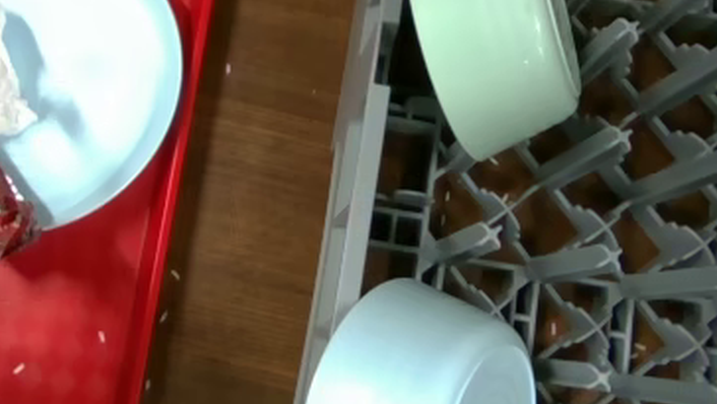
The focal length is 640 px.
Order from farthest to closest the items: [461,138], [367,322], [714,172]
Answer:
[714,172] → [461,138] → [367,322]

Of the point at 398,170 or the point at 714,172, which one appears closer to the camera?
the point at 714,172

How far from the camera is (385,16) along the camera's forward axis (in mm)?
279

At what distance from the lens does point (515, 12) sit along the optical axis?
0.829 ft

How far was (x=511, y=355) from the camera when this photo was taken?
25.4cm

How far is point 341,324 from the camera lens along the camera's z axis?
0.245 meters

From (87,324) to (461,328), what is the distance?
20.4 cm

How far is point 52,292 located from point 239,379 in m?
0.112

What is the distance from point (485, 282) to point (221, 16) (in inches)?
8.49

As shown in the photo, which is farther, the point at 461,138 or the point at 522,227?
the point at 522,227

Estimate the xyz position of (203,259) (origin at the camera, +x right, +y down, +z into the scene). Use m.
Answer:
(-0.086, 0.032, 0.347)

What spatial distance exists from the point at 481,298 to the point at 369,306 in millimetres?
103

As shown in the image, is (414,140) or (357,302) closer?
(357,302)

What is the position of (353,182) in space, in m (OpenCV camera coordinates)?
(-0.003, -0.008, 0.270)

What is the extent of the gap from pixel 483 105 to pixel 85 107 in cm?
22.2

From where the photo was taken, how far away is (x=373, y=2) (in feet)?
1.044

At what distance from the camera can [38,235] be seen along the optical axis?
0.319 m

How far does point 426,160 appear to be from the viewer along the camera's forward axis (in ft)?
1.211

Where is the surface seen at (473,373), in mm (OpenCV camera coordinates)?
(40, 61, 231)

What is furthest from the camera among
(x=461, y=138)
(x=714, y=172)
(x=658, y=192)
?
(x=658, y=192)

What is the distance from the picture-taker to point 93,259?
33.6 centimetres

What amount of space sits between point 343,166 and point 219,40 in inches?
4.98

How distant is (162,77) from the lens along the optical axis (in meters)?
0.353
